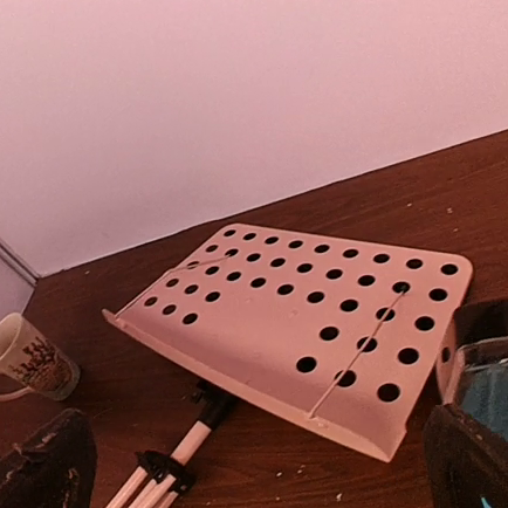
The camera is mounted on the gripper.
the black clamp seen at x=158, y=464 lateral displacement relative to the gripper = left: 100 mm
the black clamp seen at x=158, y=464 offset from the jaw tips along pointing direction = 162 mm
